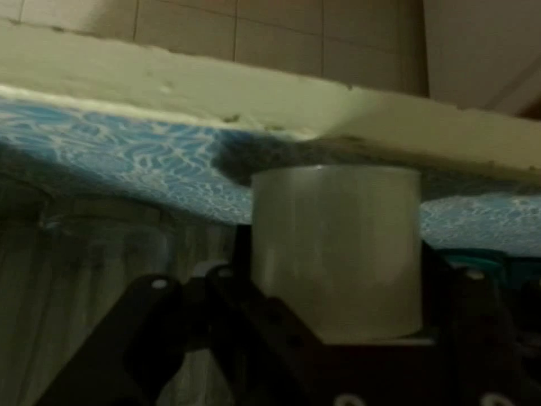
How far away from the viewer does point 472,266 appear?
1.063 ft

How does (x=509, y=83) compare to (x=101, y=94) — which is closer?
(x=101, y=94)

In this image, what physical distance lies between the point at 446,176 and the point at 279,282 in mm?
81

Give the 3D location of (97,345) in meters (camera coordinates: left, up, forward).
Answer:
(0.038, -0.032, 0.089)

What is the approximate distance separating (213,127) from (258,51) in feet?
1.276

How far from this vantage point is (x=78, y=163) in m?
0.151

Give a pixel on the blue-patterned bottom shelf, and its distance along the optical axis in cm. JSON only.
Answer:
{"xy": [128, 151], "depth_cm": 13.9}

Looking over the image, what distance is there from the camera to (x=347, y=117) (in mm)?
133

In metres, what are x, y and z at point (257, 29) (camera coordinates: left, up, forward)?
(0.015, 0.204, 0.485)

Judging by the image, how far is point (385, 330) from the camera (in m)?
0.113

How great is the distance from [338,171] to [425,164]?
1.83 inches

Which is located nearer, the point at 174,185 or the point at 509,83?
the point at 174,185

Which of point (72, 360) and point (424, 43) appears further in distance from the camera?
point (424, 43)

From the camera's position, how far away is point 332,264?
114 millimetres

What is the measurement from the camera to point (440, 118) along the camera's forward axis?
0.146 meters

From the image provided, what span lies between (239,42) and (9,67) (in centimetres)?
40.2

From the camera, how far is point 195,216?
0.237 metres

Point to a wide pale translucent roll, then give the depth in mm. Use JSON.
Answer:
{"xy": [336, 220], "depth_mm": 115}

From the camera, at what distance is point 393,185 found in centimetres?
11.8
